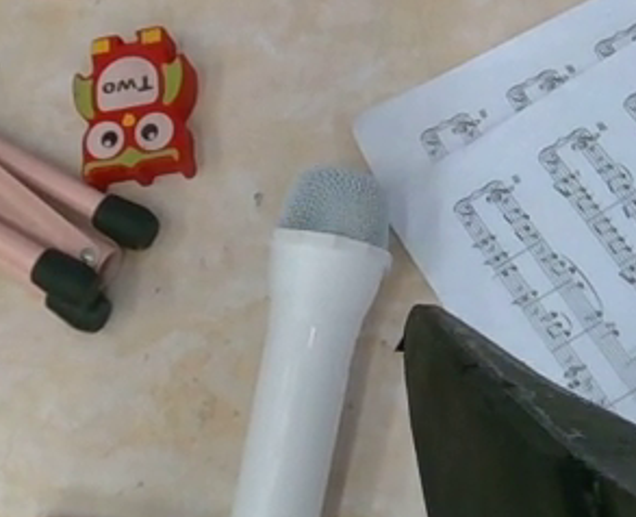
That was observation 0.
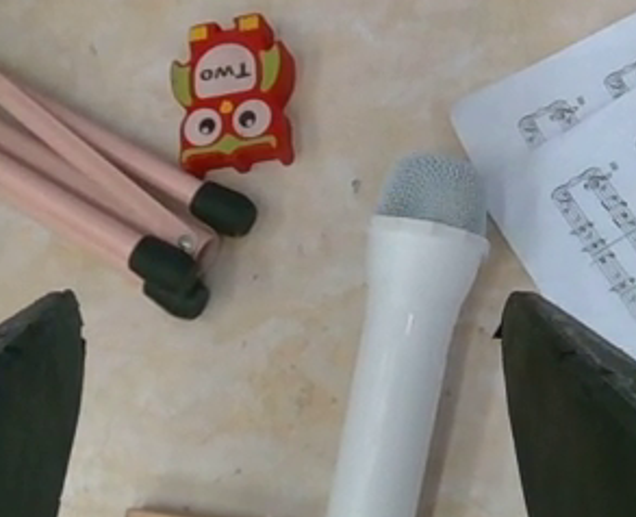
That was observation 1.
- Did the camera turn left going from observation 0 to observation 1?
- yes
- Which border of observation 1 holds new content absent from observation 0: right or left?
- left
